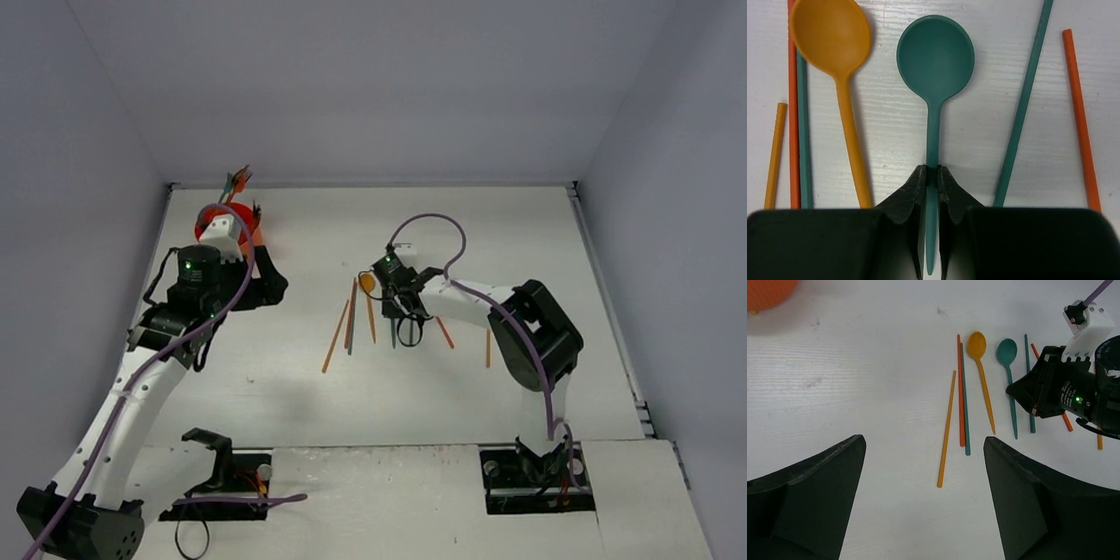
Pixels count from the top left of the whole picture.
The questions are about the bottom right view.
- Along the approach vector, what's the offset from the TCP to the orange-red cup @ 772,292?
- 20.7 cm
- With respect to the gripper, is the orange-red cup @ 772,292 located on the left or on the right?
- Left
